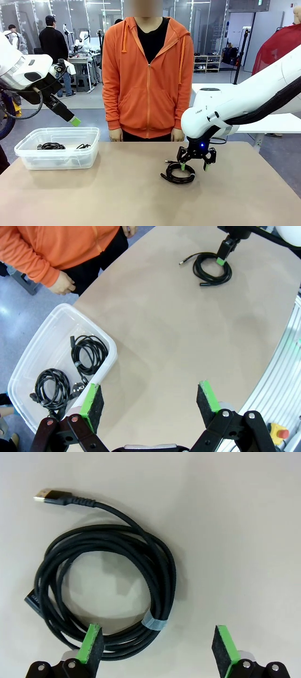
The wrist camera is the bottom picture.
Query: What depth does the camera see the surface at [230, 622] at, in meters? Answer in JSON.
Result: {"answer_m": 0.185}
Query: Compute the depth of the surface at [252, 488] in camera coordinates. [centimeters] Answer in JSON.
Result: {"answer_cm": 14.0}
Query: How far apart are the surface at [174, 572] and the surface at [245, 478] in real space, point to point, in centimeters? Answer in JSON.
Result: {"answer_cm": 9.7}
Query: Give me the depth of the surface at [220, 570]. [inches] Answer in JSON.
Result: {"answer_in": 6.6}
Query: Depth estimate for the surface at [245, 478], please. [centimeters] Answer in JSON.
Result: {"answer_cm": 13.8}
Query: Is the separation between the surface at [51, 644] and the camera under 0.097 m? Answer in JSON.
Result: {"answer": false}
